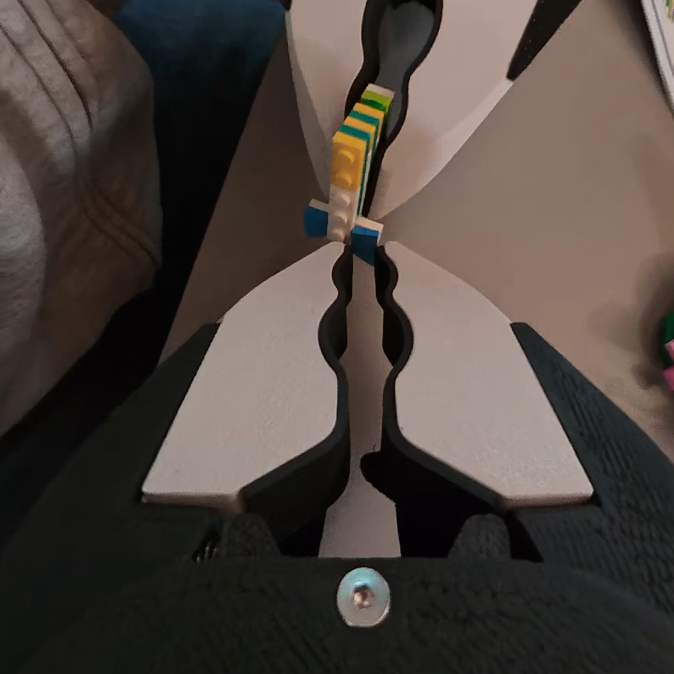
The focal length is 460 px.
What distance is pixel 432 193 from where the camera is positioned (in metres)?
0.180

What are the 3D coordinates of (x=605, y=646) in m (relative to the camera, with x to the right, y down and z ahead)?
(0.027, 0.030, 0.049)

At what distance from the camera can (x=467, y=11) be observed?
104 mm

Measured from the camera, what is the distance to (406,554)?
0.169m

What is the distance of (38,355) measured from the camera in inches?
8.63

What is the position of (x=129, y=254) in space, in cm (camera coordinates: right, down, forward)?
(-10.7, -4.6, 24.5)

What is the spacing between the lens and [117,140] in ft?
0.690

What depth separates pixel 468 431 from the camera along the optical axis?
0.244ft

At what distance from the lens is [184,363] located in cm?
8.9

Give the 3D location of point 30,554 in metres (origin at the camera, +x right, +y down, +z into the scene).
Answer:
(-0.037, 0.026, 0.064)

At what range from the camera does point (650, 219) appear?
19.4 centimetres

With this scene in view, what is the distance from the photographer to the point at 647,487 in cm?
6.5
